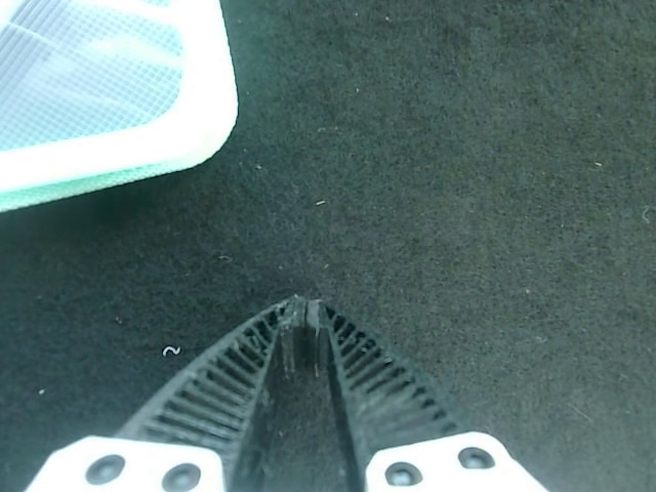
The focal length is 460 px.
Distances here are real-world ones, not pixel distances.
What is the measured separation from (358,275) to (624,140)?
0.119m

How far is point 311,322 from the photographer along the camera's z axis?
13.3 cm

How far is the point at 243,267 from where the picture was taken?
17.0cm

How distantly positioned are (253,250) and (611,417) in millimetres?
144

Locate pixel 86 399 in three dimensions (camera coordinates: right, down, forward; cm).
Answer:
(-8.2, 5.5, 16.1)

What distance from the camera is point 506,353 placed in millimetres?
171

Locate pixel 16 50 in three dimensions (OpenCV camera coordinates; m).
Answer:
(-0.110, -0.068, 0.166)

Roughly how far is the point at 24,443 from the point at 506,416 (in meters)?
0.169

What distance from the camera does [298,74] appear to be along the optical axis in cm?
18.1

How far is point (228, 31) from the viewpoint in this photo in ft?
0.586

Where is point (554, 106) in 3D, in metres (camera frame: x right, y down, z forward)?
(0.091, -0.052, 0.184)

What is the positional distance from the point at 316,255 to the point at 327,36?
3.41 inches

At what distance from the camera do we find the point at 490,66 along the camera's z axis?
0.606ft

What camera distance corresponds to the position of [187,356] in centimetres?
16.5

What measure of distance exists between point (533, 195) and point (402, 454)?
134 mm

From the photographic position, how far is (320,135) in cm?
17.8

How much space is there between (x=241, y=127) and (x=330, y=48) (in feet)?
0.155

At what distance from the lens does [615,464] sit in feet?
0.550
